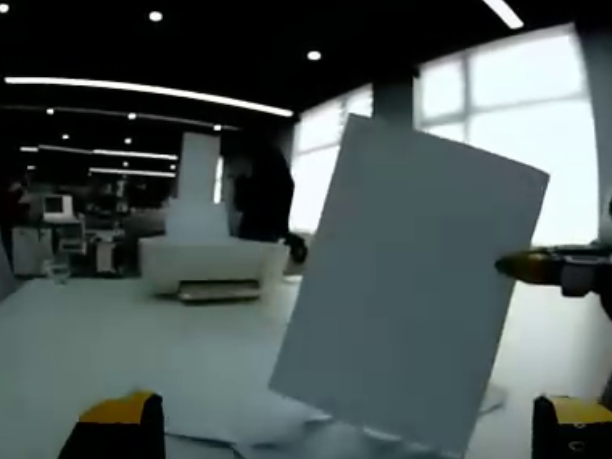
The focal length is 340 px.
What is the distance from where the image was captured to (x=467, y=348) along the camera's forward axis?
0.888 feet

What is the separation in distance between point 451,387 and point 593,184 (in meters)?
2.325

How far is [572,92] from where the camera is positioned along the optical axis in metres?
1.774

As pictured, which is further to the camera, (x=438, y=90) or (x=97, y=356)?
(x=438, y=90)

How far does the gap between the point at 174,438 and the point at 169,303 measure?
57.0 cm

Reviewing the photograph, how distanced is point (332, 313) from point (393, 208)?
11.2 cm

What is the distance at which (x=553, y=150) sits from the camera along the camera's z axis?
1.951 meters

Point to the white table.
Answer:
(53,353)

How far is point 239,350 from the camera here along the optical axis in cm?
51.3

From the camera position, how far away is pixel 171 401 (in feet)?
1.061

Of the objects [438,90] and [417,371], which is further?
[438,90]

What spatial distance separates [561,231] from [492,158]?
2278 mm

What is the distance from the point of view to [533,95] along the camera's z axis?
2070mm

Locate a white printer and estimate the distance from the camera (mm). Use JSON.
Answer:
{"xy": [211, 264], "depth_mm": 920}

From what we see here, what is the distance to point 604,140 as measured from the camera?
1554 millimetres

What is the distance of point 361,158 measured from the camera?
322mm

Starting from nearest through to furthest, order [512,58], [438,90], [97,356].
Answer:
1. [97,356]
2. [512,58]
3. [438,90]

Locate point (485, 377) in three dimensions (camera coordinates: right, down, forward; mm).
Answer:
(161, 135, 257)

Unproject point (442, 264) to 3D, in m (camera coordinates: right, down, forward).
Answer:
(0.123, 0.032, 0.288)
